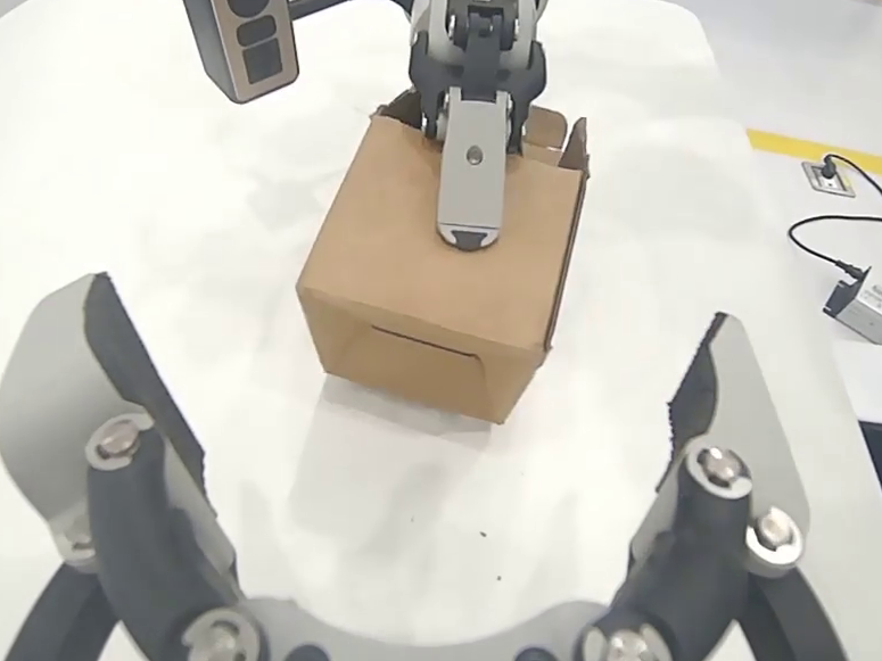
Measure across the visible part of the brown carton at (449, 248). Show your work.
True span ≈ 8.2 cm
Endpoints: (326, 217), (564, 277)
Apparent span = √((564 − 326)² + (277 − 217)²) = 245 px
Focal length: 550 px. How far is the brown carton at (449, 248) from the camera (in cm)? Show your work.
Depth = focal length × true span ÷ apparent span = 550 × 8.2 ÷ 245 = 18.4 cm
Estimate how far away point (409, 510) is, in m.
0.21
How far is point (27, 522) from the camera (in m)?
0.19
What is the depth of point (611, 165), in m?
0.38
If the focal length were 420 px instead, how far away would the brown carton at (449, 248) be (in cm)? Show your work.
Depth = focal length × true span ÷ apparent span = 420 × 8.2 ÷ 245 = 14.1 cm
